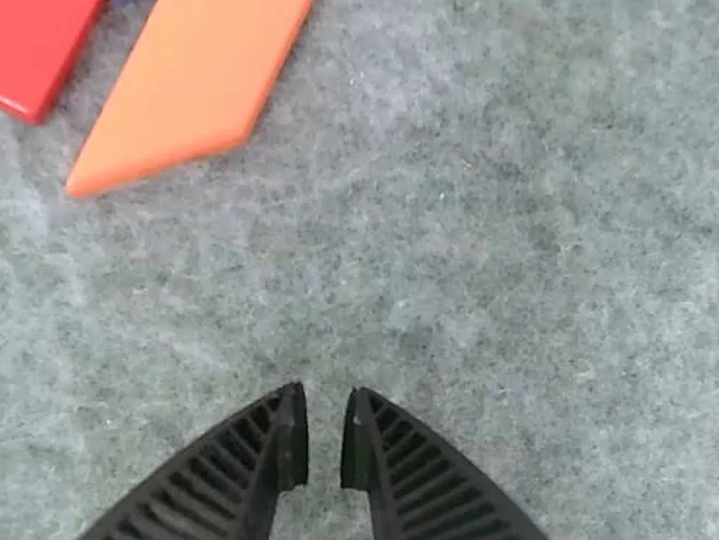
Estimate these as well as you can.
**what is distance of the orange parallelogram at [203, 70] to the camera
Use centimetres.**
around 13.0 centimetres

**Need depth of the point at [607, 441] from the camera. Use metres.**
around 0.143 metres

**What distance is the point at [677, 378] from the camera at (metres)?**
around 0.147 metres

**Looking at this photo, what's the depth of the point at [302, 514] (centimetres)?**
around 13.1 centimetres

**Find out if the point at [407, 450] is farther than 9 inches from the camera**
nope

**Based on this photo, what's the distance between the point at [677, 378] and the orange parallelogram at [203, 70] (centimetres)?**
around 12.1 centimetres

